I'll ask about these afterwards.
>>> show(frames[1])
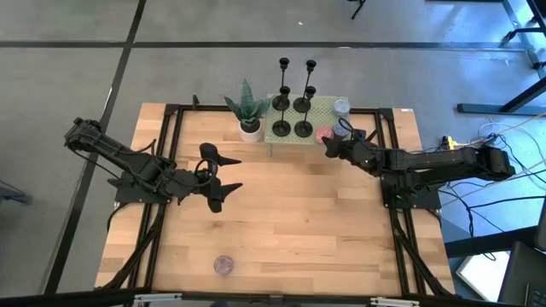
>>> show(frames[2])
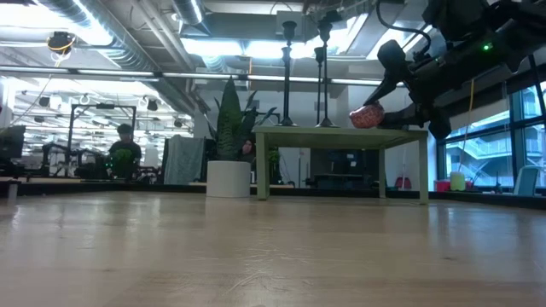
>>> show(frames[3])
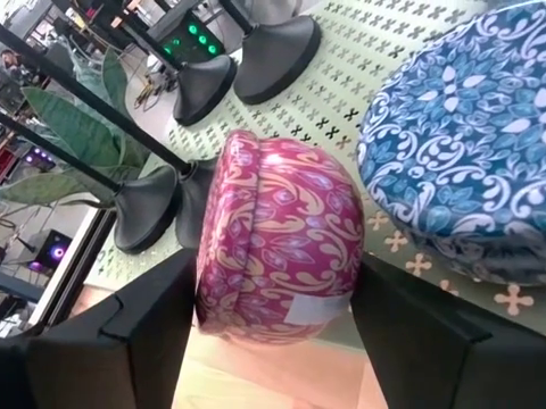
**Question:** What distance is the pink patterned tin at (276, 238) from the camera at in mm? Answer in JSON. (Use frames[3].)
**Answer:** {"answer_mm": 82}

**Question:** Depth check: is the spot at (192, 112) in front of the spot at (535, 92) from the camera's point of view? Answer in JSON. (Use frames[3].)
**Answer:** {"answer": false}

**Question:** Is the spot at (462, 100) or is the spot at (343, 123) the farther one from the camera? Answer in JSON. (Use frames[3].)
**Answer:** {"answer": "spot at (343, 123)"}

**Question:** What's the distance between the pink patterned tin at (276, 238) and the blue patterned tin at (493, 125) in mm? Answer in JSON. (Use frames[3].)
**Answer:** {"answer_mm": 50}

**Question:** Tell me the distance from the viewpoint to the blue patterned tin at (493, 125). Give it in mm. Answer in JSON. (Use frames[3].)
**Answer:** {"answer_mm": 79}

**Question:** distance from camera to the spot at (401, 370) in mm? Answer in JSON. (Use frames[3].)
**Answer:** {"answer_mm": 80}

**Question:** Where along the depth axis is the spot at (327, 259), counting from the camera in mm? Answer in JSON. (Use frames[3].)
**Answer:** {"answer_mm": 84}

